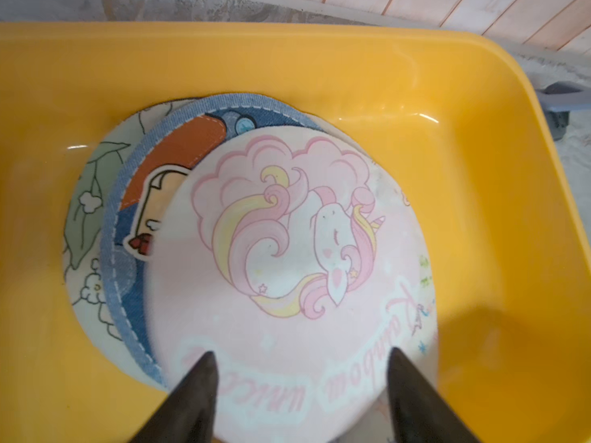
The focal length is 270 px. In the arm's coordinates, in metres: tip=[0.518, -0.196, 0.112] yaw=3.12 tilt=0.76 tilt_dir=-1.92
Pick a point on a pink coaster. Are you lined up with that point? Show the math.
Pink coaster: at (290, 253)
Where the gripper would land if lowered vertically: (278, 333)
Error right in the image ≈ 0.009 m
Error up in the image ≈ 0.038 m
Image right, in the arm's axes = (cos(yaw), sin(yaw)) = (cos(3.12), sin(3.12)) = (-1.000, 0.022)
Image up, in the arm's axes = (-sin(yaw), cos(yaw)) = (-0.022, -1.000)
Move = error right × image right + error up × image up = 0.009 × (-1.000, 0.022) + 0.038 × (-0.022, -1.000) = (-0.010, -0.038) m
New position = tip + move = (0.518, -0.196) + (-0.010, -0.038) = (0.508, -0.234) m
Distance to move = √((-0.010)² + (-0.038)²) = 0.039 m
Lined up (within 0.02 m)? 0.039 ≥ 0.02, so no
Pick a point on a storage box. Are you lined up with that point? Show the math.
Storage box: at (507, 128)
Where the gripper would land if lowered vertically: (278, 333)
Error right in the image ≈ 0.168 m
Error up in the image ≈ 0.126 m
Image right, in the arm's axes = (cos(yaw), sin(yaw)) = (cos(3.12), sin(3.12)) = (-1.000, 0.022)
Image up, in the arm's axes = (-sin(yaw), cos(yaw)) = (-0.022, -1.000)
Move = error right × image right + error up × image up = 0.168 × (-1.000, 0.022) + 0.126 × (-0.022, -1.000) = (-0.171, -0.122) m
New position = tip + move = (0.518, -0.196) + (-0.171, -0.122) = (0.347, -0.318) m
Distance to move = √((-0.171)² + (-0.122)²) = 0.210 m
Lined up (within 0.02 m)? 0.210 ≥ 0.02, so no
